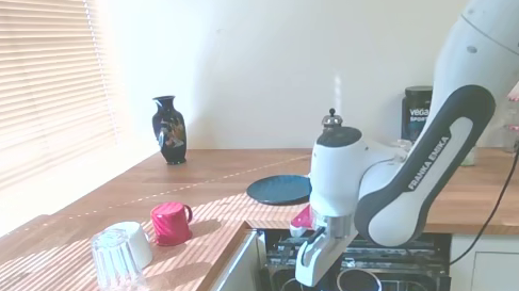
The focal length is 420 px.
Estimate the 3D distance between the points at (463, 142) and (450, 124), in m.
0.030
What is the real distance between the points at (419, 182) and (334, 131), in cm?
17.8
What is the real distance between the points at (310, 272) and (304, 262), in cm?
2.3
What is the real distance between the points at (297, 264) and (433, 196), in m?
0.267
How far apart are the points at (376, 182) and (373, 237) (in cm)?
8.0
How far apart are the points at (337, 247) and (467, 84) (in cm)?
37.0
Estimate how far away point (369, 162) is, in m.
0.659
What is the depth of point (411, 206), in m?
0.571
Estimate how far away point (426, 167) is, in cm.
54.4
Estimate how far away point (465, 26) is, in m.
0.513
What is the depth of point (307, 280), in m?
0.727
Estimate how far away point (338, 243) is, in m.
0.769
